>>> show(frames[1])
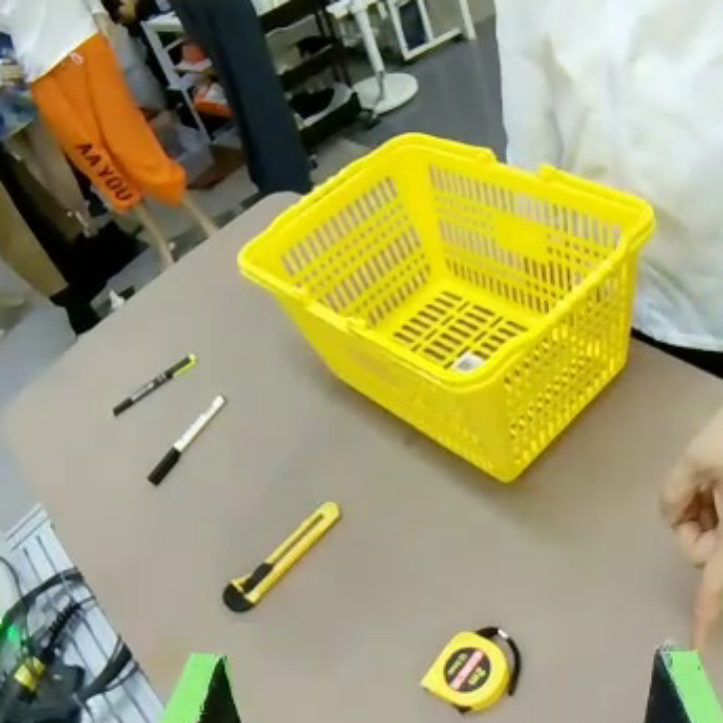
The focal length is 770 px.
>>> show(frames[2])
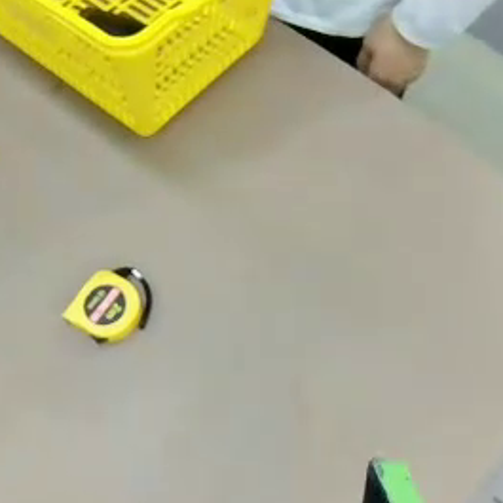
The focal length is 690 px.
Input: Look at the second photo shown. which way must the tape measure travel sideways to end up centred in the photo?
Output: Right
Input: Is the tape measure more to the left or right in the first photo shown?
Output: Right
